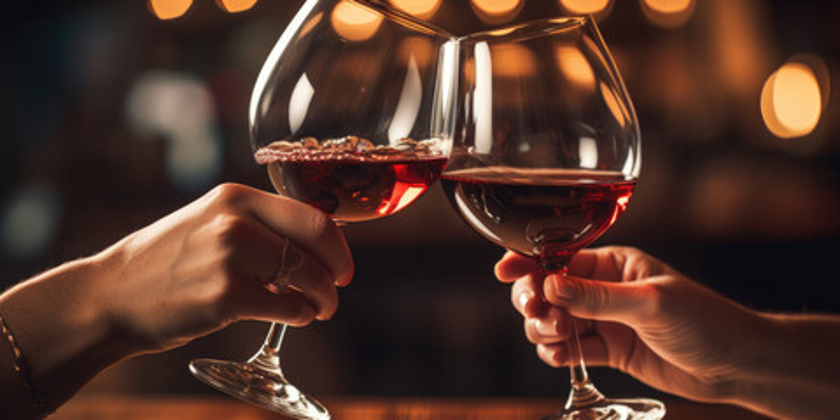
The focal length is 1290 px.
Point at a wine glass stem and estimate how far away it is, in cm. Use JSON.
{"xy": [578, 371], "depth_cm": 63.3}
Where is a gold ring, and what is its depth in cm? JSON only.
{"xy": [286, 268], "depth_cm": 60.5}
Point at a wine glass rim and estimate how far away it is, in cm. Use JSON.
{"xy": [527, 30], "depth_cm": 61.0}
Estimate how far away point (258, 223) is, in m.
0.60
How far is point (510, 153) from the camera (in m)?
0.60
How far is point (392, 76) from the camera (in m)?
0.62
